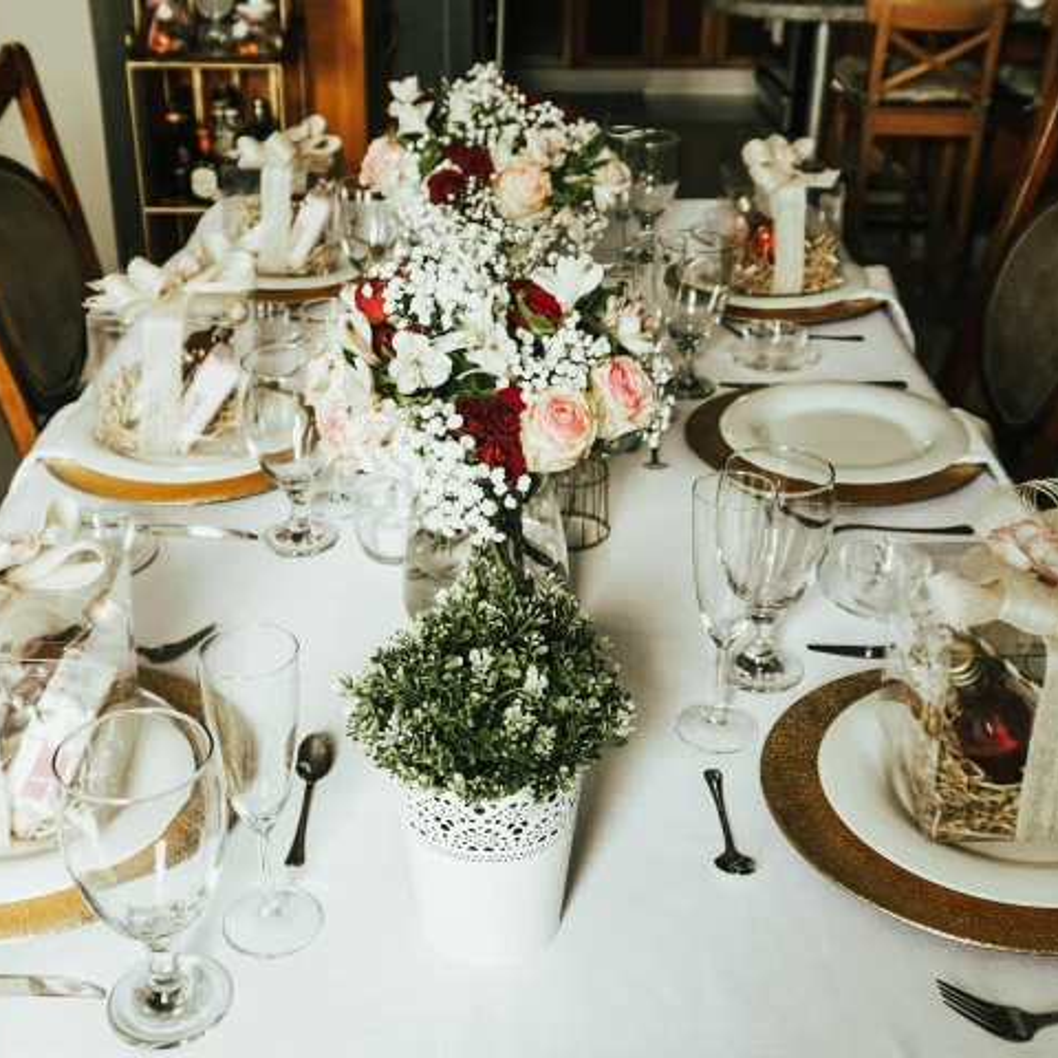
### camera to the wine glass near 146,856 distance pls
105.6 cm.

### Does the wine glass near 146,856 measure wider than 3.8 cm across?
Yes.

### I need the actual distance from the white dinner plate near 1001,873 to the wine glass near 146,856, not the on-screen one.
56.3 cm.

